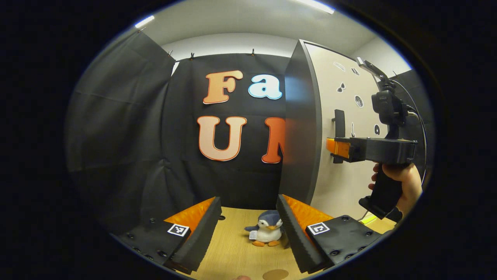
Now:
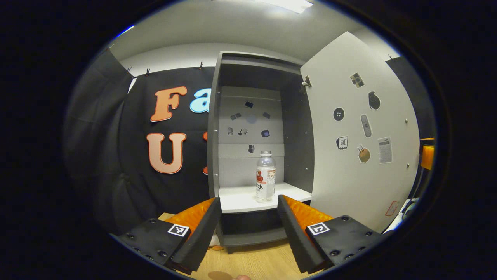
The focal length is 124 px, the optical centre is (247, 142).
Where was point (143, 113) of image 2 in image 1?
[192, 96]
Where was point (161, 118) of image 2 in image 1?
[215, 101]
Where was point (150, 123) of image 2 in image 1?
[202, 105]
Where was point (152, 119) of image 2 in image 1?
[205, 101]
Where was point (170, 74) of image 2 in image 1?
[220, 58]
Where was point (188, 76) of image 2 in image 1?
[241, 61]
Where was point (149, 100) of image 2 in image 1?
[199, 83]
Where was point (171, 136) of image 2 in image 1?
[228, 119]
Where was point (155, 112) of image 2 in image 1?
[208, 94]
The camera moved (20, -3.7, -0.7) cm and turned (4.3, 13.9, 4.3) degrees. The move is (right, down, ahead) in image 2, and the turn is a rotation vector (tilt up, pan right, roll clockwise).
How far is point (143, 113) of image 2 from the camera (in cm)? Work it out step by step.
Match in image 1: (192, 96)
Lens distortion: too large to triangulate
Depth ≈ 69.1 cm
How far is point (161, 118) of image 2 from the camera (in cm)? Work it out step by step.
Match in image 1: (215, 101)
Lens distortion: too large to triangulate
Depth ≈ 72.4 cm
